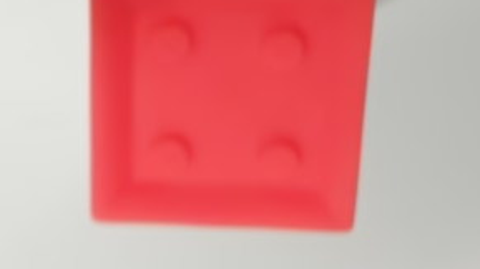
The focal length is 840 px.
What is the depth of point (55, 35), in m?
0.27
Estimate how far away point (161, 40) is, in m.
0.16
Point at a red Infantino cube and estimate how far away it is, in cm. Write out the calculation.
Location: (235, 25)
Opposite edges: (93, 67), (365, 77)
Span in pixels = sqrt((365 - 93)^2 + (77 - 67)^2) = 272 px
Physical span: about 5.3 cm
Depth = focal length * physical span / span in pixels = 840 * 5.3 / 272 = 16.4 cm
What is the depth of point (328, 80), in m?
0.17
